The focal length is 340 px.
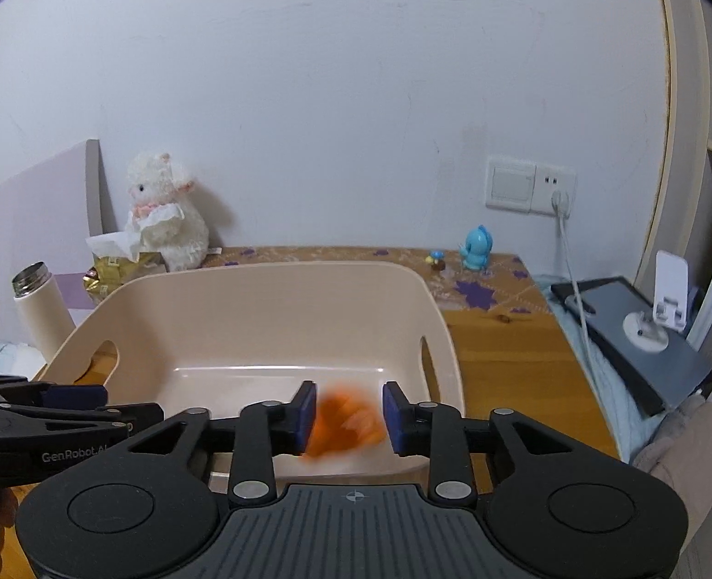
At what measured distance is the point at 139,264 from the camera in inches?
18.15

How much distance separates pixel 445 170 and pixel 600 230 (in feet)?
1.111

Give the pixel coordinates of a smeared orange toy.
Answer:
(345, 424)

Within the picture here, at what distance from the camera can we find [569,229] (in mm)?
549

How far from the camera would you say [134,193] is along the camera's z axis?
483mm

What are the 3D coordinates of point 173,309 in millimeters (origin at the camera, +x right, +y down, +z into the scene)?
(-189, 19, 317)

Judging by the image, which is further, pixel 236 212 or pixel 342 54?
pixel 236 212

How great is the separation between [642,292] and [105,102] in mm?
1217

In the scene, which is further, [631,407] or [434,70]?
[434,70]

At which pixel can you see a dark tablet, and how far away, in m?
[611,324], 0.442 m

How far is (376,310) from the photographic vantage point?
31.2 cm

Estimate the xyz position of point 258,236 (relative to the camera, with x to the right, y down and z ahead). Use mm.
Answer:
(-187, -103, 632)

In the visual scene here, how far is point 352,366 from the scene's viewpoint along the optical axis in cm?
34.0

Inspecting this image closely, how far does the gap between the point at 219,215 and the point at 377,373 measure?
0.462 metres

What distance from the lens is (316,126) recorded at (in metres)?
0.516

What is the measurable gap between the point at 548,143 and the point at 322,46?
0.403 meters

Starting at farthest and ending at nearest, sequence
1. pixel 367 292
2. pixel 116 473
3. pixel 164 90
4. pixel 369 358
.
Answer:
pixel 164 90 > pixel 369 358 > pixel 367 292 > pixel 116 473

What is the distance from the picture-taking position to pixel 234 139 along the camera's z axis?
535mm

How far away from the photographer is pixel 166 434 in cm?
7.5
